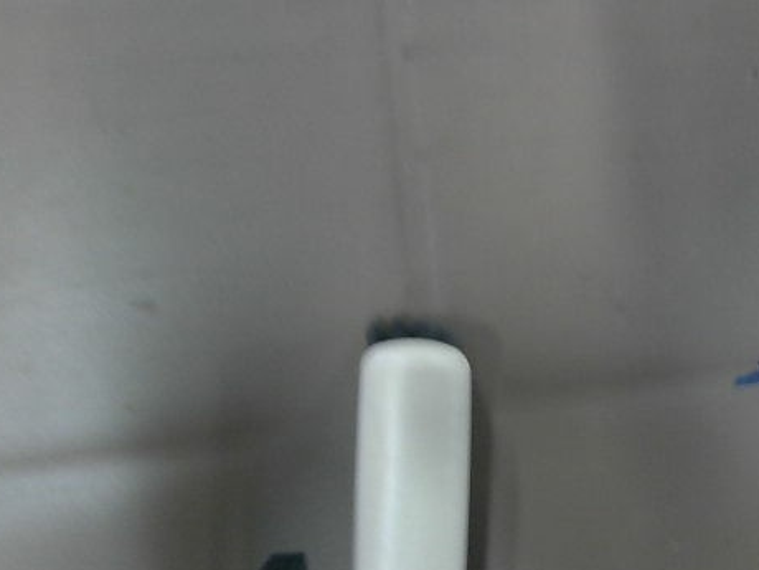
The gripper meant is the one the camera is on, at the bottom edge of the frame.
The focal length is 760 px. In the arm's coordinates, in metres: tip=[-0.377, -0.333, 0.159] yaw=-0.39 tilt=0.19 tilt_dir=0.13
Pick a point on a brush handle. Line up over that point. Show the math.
Brush handle: at (411, 446)
Spot straight below the gripper: (469, 451)
Gap right in the picture ≈ -0.021 m
Gap up in the picture ≈ 0.003 m
Picture right, in the arm's axes = (cos(yaw), sin(yaw)) = (cos(-0.39), sin(-0.39)) = (0.925, -0.380)
Picture up, in the arm's axes = (-sin(yaw), cos(yaw)) = (0.380, 0.925)
Move = gap right * picture right + gap up * picture up = -0.021 * (0.925, -0.380) + 0.003 * (0.380, 0.925) = (-0.018, 0.011) m
Goal = tip + move = (-0.377, -0.333) + (-0.018, 0.011) = (-0.395, -0.322) m
Distance to move = sqrt((-0.018)^2 + 0.011^2) = 0.021 m
Lined up before the move (within 0.02 m)? 0.021 >= 0.02, so no
